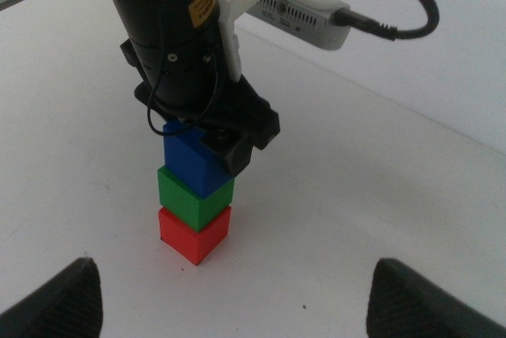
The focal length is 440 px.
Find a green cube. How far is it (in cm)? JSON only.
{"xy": [195, 209], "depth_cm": 37.0}
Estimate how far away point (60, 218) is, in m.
0.46
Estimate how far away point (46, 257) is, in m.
0.43
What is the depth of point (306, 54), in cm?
64.5
